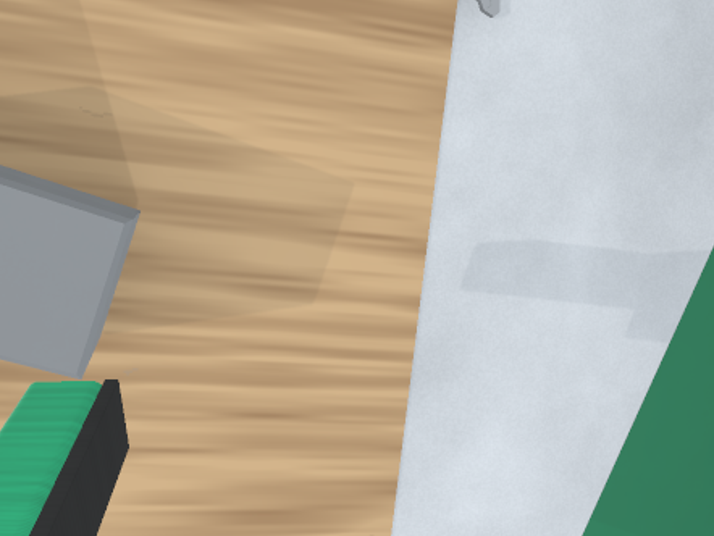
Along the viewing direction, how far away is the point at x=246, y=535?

The range from the camera to the point at x=246, y=535 is 0.181 m.

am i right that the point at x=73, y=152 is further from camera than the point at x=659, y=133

No

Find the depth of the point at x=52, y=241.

The range from the camera to the point at x=52, y=241 is 0.122 m.

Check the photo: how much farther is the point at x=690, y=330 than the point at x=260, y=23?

Along the optical axis, the point at x=690, y=330 is offset behind the point at x=260, y=23 by 0.837 m.

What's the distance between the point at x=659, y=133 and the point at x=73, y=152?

The segment joining the point at x=659, y=133 and the point at x=73, y=152 has a length of 0.160 m.

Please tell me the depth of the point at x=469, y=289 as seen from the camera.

Seen from the camera, the point at x=469, y=289 lies at a depth of 0.190 m.

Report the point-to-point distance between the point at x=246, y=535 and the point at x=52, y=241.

distance from the point at x=246, y=535 to the point at x=52, y=241 is roughly 0.100 m

